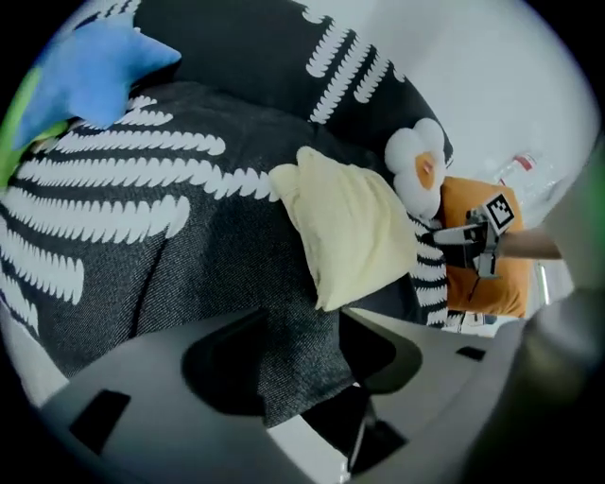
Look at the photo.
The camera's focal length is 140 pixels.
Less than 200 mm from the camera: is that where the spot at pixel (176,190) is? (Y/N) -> Y
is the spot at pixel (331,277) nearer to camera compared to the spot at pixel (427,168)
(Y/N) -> Y
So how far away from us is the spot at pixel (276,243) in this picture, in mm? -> about 153 mm
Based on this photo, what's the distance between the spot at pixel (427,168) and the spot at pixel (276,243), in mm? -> about 524 mm
